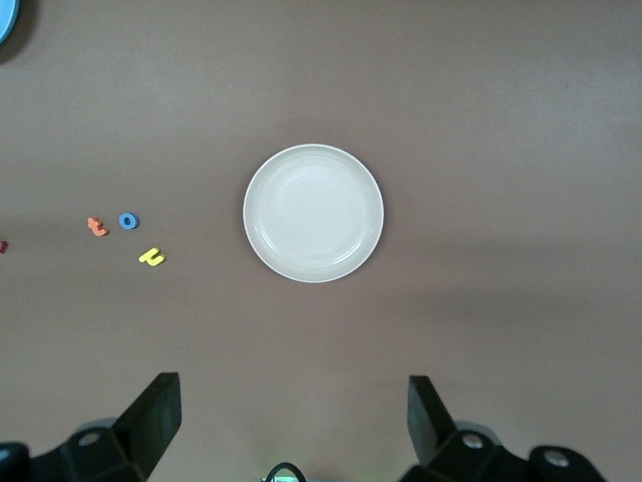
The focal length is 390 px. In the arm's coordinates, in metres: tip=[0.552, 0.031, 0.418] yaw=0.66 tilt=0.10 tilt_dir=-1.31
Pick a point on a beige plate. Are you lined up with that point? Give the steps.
Beige plate: at (312, 212)
Where the gripper would land: (324, 223)
Error right in the picture ≈ -0.017 m
Error up in the picture ≈ 0.017 m
Picture right, in the arm's axes = (cos(yaw), sin(yaw)) = (cos(0.66), sin(0.66)) = (0.790, 0.613)
Picture up, in the arm's axes = (-sin(yaw), cos(yaw)) = (-0.613, 0.790)
Move = error right × picture right + error up × picture up = -0.017 × (0.790, 0.613) + 0.017 × (-0.613, 0.790) = (-0.024, 0.003) m
Goal = tip + move = (0.552, 0.031) + (-0.024, 0.003) = (0.528, 0.034) m
Distance to move = √((-0.024)² + 0.003²) = 0.024 m
Lined up (within 0.02 m)? 0.024 ≥ 0.02, so no
